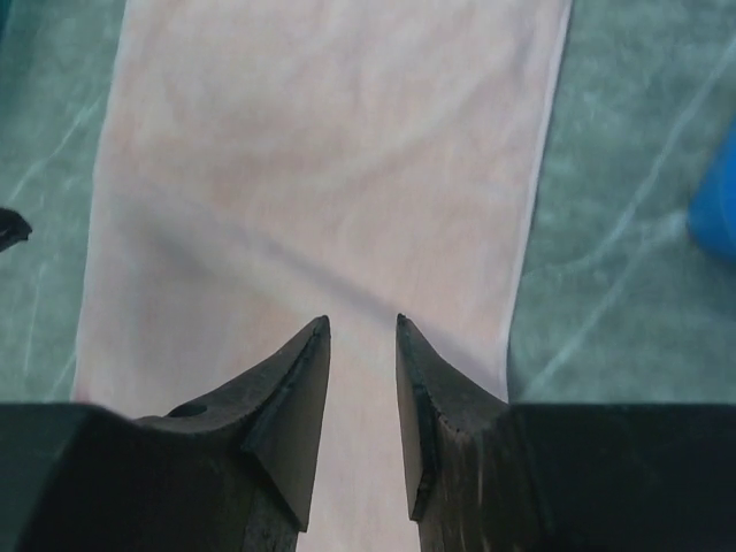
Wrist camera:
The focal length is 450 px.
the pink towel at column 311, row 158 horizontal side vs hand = left
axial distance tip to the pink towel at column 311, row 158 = 7.8 in
